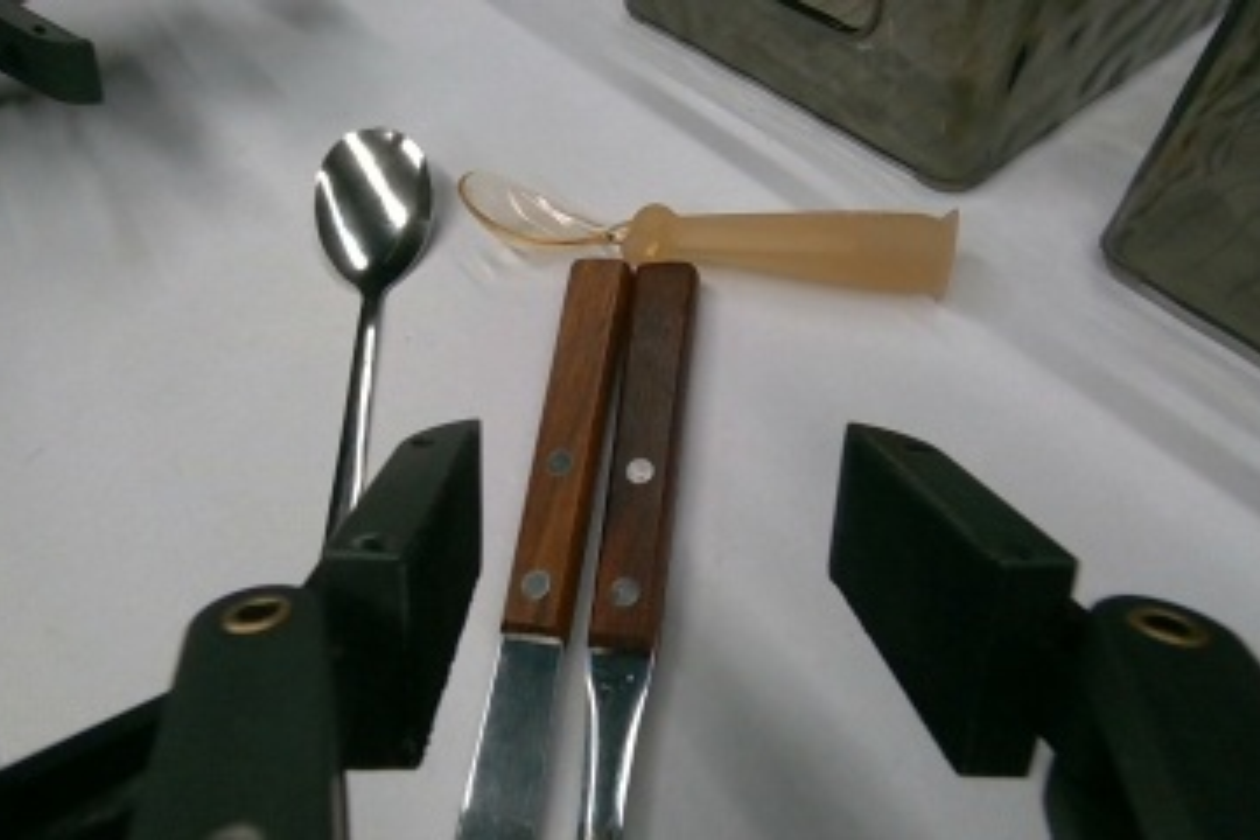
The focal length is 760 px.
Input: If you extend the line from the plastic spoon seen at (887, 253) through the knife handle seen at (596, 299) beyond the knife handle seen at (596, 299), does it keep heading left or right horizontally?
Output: left
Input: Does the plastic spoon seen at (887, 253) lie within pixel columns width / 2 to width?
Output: yes
